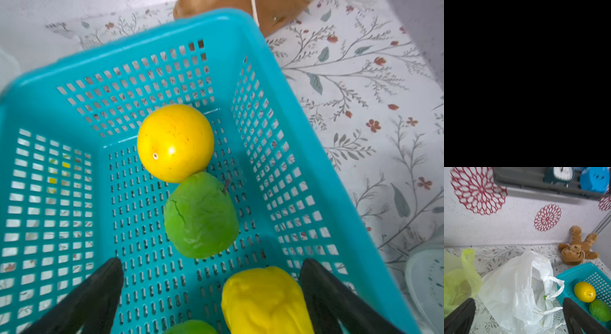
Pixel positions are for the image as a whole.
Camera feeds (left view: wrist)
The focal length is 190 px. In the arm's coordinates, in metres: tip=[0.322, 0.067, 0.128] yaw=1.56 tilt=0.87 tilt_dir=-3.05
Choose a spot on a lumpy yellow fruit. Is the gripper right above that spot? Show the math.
Lumpy yellow fruit: pixel (265, 300)
Spot straight below the gripper: (226, 257)
Offset right in the picture: about 0.032 m
Offset up in the picture: about -0.025 m
Picture right, in the arm's axes = (cos(yaw), sin(yaw)) = (cos(1.56), sin(1.56)) = (0.011, 1.000)
Picture up, in the arm's axes = (-sin(yaw), cos(yaw)) = (-1.000, 0.011)
Move = offset right * picture right + offset up * picture up = 0.032 * (0.011, 1.000) + (-0.025) * (-1.000, 0.011) = (0.025, 0.032) m
New position = tip + move = (0.322, 0.067) + (0.025, 0.032) = (0.347, 0.099) m
Length of the move = sqrt(0.025^2 + 0.032^2) = 0.041 m
Lined up (within 0.02 m)? 0.041 >= 0.02, so no
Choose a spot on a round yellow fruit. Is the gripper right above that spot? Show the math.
Round yellow fruit: pixel (175, 143)
Spot straight below the gripper: (226, 257)
Offset right in the picture: about -0.049 m
Offset up in the picture: about 0.105 m
Picture right, in the arm's axes = (cos(yaw), sin(yaw)) = (cos(1.56), sin(1.56)) = (0.011, 1.000)
Picture up, in the arm's axes = (-sin(yaw), cos(yaw)) = (-1.000, 0.011)
Move = offset right * picture right + offset up * picture up = -0.049 * (0.011, 1.000) + 0.105 * (-1.000, 0.011) = (-0.106, -0.048) m
New position = tip + move = (0.322, 0.067) + (-0.106, -0.048) = (0.216, 0.019) m
Length of the move = sqrt((-0.106)^2 + (-0.048)^2) = 0.116 m
Lined up (within 0.02 m)? 0.116 >= 0.02, so no
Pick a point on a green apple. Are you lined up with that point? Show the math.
Green apple: pixel (201, 215)
Spot straight below the gripper: (226, 257)
Offset right in the picture: about -0.019 m
Offset up in the picture: about 0.035 m
Picture right, in the arm's axes = (cos(yaw), sin(yaw)) = (cos(1.56), sin(1.56)) = (0.011, 1.000)
Picture up, in the arm's axes = (-sin(yaw), cos(yaw)) = (-1.000, 0.011)
Move = offset right * picture right + offset up * picture up = -0.019 * (0.011, 1.000) + 0.035 * (-1.000, 0.011) = (-0.035, -0.019) m
New position = tip + move = (0.322, 0.067) + (-0.035, -0.019) = (0.287, 0.048) m
Length of the move = sqrt((-0.035)^2 + (-0.019)^2) = 0.040 m
Lined up (within 0.02 m)? 0.040 >= 0.02, so no
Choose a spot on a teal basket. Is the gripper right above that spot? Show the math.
Teal basket: pixel (121, 43)
Spot straight below the gripper: (226, 257)
Offset right in the picture: about -0.097 m
Offset up in the picture: about 0.189 m
Picture right, in the arm's axes = (cos(yaw), sin(yaw)) = (cos(1.56), sin(1.56)) = (0.011, 1.000)
Picture up, in the arm's axes = (-sin(yaw), cos(yaw)) = (-1.000, 0.011)
Move = offset right * picture right + offset up * picture up = -0.097 * (0.011, 1.000) + 0.189 * (-1.000, 0.011) = (-0.190, -0.095) m
New position = tip + move = (0.322, 0.067) + (-0.190, -0.095) = (0.132, -0.028) m
Length of the move = sqrt((-0.190)^2 + (-0.095)^2) = 0.212 m
Lined up (within 0.02 m)? 0.212 >= 0.02, so no
